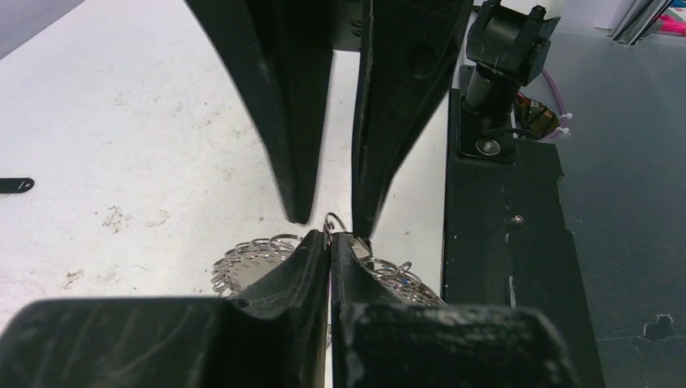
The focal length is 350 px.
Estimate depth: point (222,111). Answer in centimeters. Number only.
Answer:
48.2
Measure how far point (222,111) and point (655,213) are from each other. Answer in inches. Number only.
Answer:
21.5
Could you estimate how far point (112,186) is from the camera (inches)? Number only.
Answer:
15.8
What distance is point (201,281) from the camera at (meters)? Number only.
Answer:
0.335
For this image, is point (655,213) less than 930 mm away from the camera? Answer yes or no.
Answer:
Yes.
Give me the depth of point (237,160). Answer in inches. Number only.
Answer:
16.9
